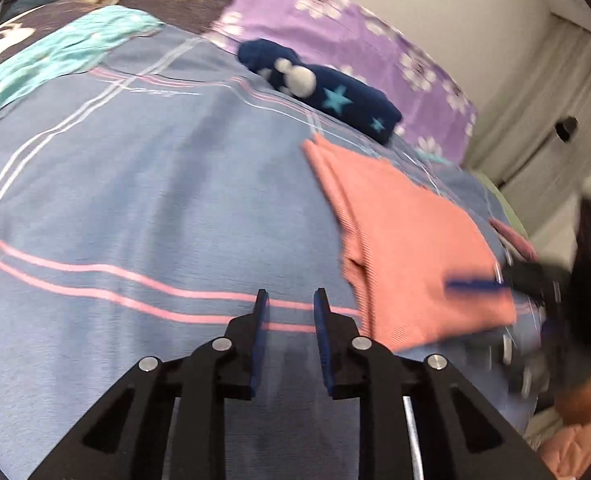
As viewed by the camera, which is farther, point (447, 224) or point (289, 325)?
point (447, 224)

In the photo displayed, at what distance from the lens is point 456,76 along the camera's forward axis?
3.572 feet

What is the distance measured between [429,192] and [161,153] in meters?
0.429

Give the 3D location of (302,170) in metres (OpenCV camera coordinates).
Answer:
(0.007, -0.070, 0.245)

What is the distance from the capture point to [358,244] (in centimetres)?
19.5

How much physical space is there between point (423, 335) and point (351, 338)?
113 mm

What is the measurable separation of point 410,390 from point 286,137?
27.9 centimetres

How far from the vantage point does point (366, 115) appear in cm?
42.9

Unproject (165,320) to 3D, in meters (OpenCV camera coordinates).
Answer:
(-0.062, 0.039, 0.104)

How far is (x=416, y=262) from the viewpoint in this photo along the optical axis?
22.1cm

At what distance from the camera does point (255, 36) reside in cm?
71.6

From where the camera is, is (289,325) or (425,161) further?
(425,161)

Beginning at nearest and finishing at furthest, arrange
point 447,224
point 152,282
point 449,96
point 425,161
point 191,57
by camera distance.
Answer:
point 152,282 < point 447,224 < point 191,57 < point 425,161 < point 449,96

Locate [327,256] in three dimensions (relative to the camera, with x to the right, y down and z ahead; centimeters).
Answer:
(2.4, 1.2, 18.4)

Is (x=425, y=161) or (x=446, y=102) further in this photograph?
(x=446, y=102)

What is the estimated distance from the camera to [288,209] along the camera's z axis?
19.7 cm

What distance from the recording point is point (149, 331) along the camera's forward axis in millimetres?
96

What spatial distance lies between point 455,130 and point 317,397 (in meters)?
1.544

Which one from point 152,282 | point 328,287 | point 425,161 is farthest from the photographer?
point 425,161

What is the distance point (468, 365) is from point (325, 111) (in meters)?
0.476

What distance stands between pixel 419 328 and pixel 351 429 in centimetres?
9.1

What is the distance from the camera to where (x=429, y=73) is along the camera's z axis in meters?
0.953

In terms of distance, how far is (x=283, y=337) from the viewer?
12.9 centimetres
